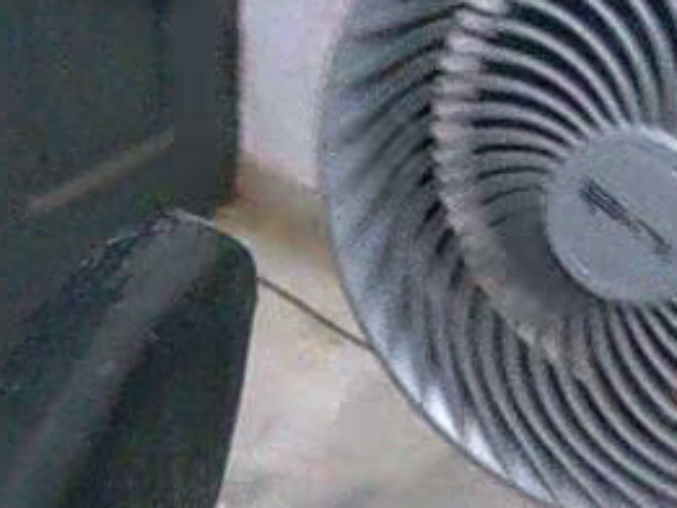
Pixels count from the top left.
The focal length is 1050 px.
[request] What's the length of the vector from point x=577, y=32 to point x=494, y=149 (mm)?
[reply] Somewhere around 54mm.
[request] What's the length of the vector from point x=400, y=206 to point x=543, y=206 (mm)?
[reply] Somewhere around 65mm.
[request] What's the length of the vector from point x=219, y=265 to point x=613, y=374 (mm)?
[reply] Somewhere around 289mm.
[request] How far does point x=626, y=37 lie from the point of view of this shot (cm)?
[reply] Point x=626, y=37 sits about 32.0cm away.
